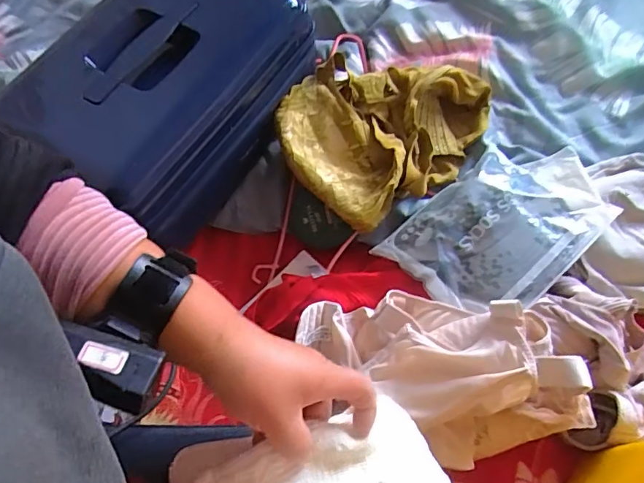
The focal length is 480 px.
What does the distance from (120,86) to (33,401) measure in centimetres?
39.2

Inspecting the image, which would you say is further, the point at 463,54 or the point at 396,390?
the point at 463,54

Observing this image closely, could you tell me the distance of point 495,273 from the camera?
491mm

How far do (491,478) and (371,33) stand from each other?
0.568 meters

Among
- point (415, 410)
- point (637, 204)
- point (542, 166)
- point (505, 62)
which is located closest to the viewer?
point (415, 410)

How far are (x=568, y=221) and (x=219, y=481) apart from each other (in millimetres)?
417

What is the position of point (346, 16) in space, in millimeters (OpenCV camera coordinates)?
(35, -323, 698)

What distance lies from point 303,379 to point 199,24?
0.402 metres

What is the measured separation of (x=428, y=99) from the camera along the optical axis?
0.599 m

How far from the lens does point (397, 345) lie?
1.440 ft

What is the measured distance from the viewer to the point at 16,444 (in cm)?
14.9

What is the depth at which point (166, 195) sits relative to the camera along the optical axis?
18.81 inches

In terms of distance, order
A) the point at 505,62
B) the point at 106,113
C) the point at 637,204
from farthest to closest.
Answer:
the point at 505,62 > the point at 637,204 > the point at 106,113

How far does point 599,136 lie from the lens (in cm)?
61.9

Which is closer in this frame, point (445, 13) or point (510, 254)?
point (510, 254)

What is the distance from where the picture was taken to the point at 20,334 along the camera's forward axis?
165 millimetres

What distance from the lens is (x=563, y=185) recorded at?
0.550m

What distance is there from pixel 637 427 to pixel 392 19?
1.871ft

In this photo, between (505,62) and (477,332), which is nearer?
(477,332)

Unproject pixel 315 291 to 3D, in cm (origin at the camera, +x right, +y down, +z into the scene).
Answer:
(-0.7, 5.3, 51.9)

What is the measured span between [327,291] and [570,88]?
1.444 ft

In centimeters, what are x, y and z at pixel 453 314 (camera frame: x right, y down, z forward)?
(13.0, 7.2, 47.5)

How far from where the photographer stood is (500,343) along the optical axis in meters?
0.407
